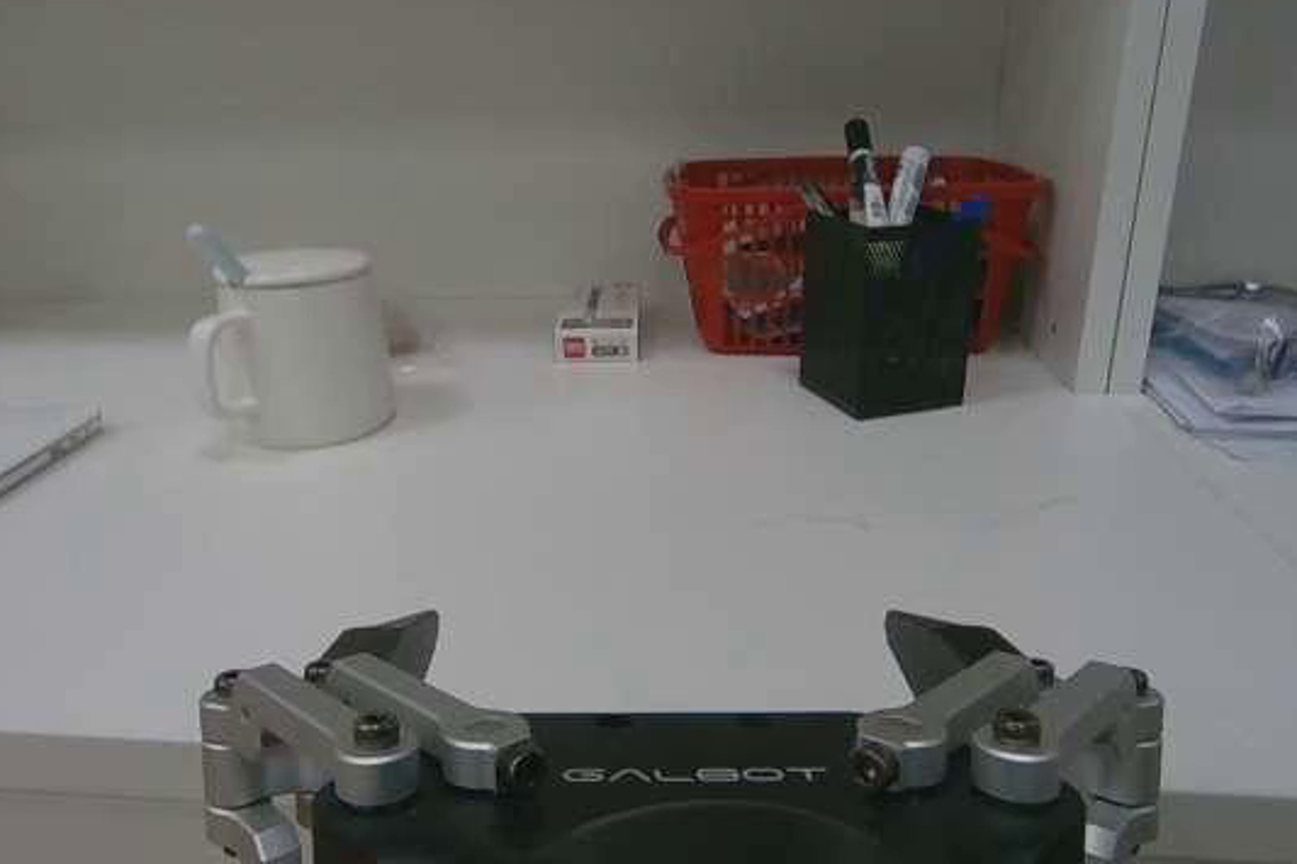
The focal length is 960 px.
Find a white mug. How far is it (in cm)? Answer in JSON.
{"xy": [302, 341], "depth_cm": 50.2}
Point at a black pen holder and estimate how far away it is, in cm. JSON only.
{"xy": [886, 305], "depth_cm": 52.3}
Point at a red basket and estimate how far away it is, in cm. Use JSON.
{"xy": [738, 239], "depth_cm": 61.3}
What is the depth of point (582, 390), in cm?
59.9
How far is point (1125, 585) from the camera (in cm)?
36.7
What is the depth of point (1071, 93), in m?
0.58
